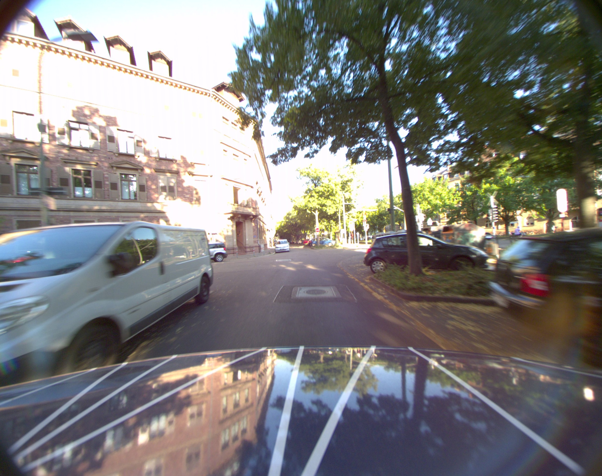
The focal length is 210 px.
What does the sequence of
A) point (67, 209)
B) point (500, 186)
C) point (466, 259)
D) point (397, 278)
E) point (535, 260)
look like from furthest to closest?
point (500, 186) > point (67, 209) > point (466, 259) > point (397, 278) > point (535, 260)

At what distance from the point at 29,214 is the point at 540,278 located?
2562 cm

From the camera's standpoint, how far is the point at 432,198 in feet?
116

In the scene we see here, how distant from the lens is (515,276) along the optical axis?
112 inches

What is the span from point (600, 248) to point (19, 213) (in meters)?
26.4

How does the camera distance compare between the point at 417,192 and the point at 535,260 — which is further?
the point at 417,192

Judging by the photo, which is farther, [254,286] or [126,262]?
[254,286]

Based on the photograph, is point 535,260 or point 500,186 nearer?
point 535,260

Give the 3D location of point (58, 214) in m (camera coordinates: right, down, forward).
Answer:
(-18.22, -1.94, 15.80)

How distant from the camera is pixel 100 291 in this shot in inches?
100

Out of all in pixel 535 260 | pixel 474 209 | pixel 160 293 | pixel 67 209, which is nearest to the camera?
pixel 535 260

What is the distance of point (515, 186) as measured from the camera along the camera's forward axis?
3429cm

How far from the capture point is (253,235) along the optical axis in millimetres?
26135

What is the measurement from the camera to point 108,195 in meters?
17.3

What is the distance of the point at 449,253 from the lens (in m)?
6.77

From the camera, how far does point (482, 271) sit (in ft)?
21.0

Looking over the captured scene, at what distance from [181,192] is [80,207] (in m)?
7.09

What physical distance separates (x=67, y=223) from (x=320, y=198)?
2666cm

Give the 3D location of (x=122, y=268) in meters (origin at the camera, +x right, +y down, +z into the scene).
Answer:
(-2.46, 0.39, 2.89)

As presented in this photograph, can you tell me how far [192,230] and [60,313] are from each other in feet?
65.9

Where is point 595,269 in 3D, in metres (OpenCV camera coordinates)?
(3.20, 0.32, 2.31)

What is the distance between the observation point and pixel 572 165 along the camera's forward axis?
6.49m

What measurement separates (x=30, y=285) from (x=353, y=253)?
1739cm
